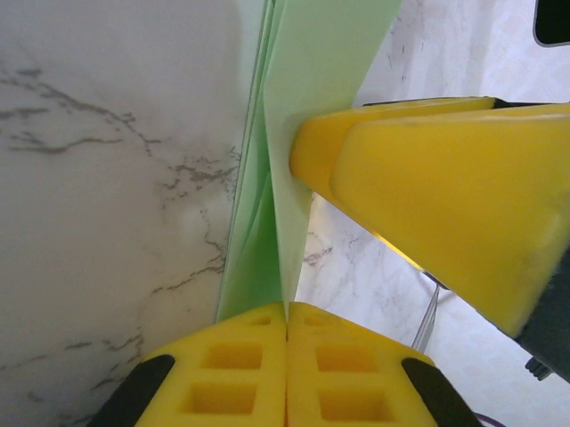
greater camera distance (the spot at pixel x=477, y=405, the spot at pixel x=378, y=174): spot at pixel x=477, y=405
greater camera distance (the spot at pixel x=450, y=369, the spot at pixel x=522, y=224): spot at pixel x=450, y=369
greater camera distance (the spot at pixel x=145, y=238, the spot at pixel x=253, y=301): spot at pixel x=253, y=301
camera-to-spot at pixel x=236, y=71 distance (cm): 7.4
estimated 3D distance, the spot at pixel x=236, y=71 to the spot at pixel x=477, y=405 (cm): 75.8
